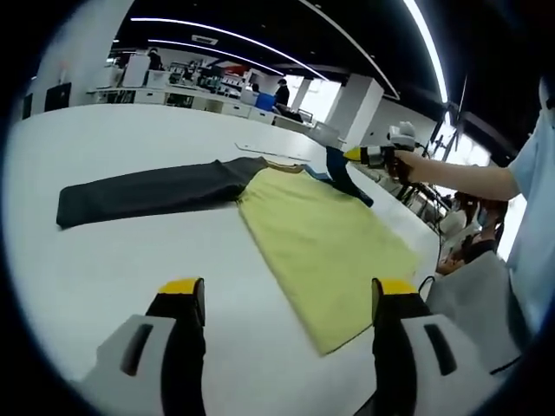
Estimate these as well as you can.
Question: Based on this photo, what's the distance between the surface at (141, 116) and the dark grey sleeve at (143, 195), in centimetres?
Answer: 53.6 centimetres

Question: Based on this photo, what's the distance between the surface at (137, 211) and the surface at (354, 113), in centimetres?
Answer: 471.4 centimetres

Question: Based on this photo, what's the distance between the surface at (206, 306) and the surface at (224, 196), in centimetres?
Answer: 17.1 centimetres

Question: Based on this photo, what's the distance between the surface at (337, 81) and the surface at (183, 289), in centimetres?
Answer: 647.6 centimetres

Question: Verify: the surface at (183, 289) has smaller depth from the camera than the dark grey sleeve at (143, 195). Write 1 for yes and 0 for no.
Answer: 1

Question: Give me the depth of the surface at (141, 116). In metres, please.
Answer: 0.464 metres

